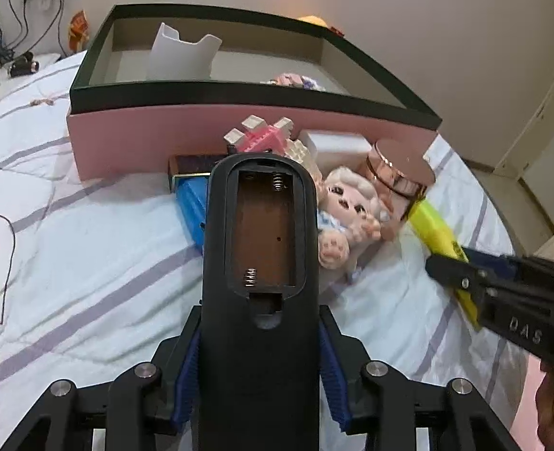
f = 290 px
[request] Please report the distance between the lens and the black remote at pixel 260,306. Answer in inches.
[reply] ~3.8 in
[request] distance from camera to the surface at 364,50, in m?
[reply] ~1.218 m
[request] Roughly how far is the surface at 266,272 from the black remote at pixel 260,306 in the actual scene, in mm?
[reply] ~12 mm
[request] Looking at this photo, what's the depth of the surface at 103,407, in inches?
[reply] ~2.3 in
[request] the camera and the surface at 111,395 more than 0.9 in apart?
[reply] yep
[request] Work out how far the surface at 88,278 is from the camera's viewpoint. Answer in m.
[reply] ~0.112 m
